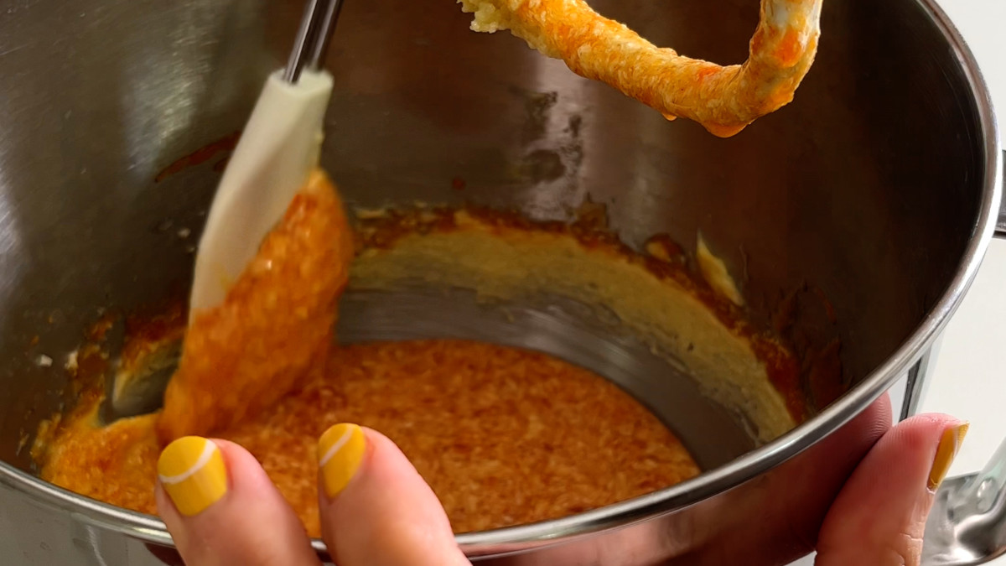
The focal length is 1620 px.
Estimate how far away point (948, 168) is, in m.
0.269
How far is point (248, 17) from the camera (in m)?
0.335
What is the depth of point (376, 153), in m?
0.366
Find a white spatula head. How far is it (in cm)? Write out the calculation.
Pixel: (260, 181)
Endpoints: (189, 319), (313, 70)
Apparent span = sqrt((313 - 189)^2 + (319 - 70)^2) = 278 px
Real span: about 5.5 cm
Depth = focal length * real span / apparent span = 1620 * 5.5 / 278 = 32.1 cm
